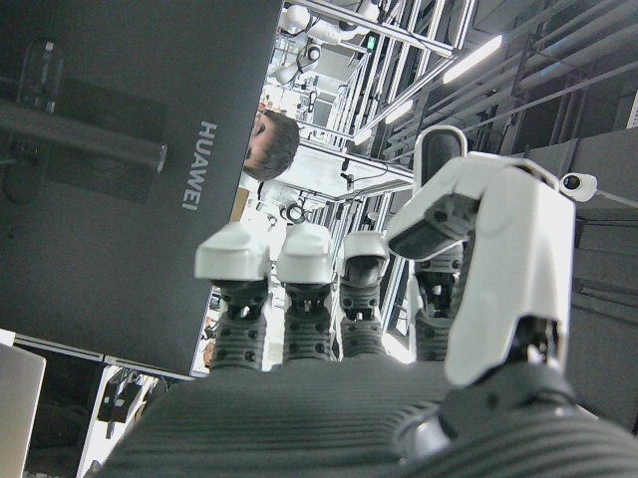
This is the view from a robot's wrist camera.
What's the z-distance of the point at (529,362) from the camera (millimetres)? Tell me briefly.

Somewhere near 76 mm.

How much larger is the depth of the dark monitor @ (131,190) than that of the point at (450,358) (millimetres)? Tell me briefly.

My estimate is 474 mm.

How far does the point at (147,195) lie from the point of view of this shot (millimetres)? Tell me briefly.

The point at (147,195) sits about 567 mm away.

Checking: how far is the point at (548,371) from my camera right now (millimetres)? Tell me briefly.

Maybe 74 mm.

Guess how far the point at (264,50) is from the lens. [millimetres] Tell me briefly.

Somewhere near 551 mm.

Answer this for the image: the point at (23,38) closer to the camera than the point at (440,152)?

no

